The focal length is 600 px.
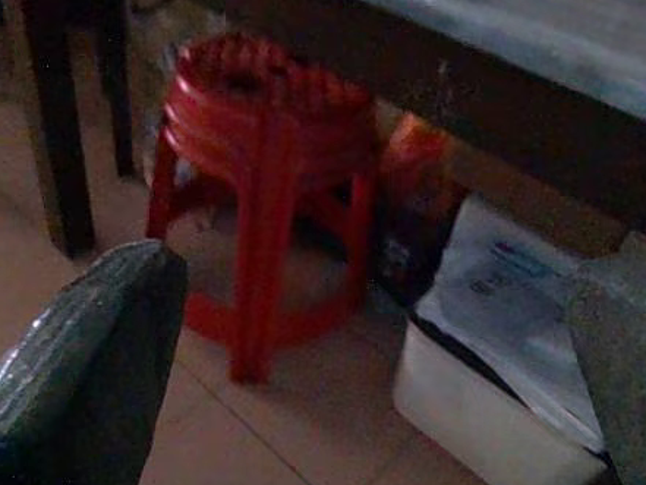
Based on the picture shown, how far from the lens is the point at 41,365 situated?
0.210 ft

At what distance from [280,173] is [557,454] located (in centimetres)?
51.0

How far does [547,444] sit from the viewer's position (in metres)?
0.768

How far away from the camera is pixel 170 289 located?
9.4 centimetres

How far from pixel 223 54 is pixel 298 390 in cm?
54.3

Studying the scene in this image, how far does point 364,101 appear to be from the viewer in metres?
0.819

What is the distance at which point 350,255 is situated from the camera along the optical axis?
1018mm

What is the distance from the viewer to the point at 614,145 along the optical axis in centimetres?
36.2

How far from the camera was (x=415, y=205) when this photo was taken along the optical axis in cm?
106.0

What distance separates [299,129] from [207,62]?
0.191 m

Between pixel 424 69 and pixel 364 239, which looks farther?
pixel 364 239

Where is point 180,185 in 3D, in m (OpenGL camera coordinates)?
(-0.242, 0.098, -1.009)

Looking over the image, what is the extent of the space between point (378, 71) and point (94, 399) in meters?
0.429

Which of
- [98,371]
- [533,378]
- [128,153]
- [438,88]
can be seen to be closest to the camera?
[98,371]

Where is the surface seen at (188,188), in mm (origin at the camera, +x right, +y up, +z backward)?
(-236, 95, -1035)

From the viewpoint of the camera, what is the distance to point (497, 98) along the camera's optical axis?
0.402m

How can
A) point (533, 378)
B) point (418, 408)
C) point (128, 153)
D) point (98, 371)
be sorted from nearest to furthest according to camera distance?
point (98, 371)
point (533, 378)
point (418, 408)
point (128, 153)

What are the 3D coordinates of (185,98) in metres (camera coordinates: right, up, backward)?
(-0.184, 0.192, -0.787)

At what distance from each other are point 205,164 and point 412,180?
414 mm

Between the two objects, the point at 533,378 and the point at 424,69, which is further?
the point at 533,378

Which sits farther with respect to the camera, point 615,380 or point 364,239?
point 364,239

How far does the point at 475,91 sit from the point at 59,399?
39.4 cm

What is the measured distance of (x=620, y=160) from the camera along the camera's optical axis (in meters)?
0.365
